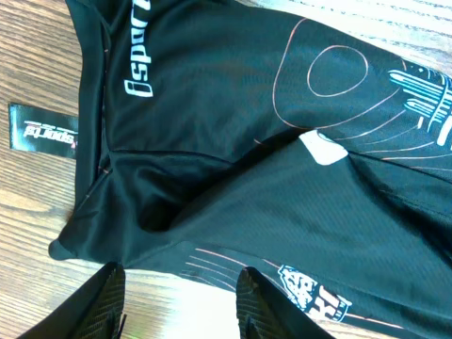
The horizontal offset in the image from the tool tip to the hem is 5.1 cm left.
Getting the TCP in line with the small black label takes 8.7 cm left and 1.1 cm up.
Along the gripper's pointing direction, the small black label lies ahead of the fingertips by 11.2 cm.
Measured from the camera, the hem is 17.6 cm away.
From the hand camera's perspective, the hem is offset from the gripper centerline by 2.4 cm up.
